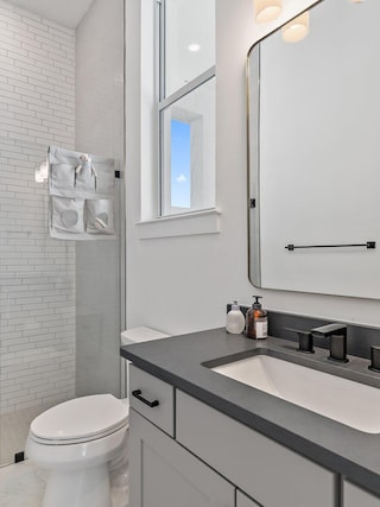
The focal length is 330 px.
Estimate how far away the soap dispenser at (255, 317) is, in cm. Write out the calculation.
Endpoints: (257, 295), (257, 339)
Actual size ≈ 16.9 cm
Apparent size = 339 − 295 = 44 px
Depth = focal length × actual size ÷ apparent size = 330 × 16.9 ÷ 44 = 126.7 cm
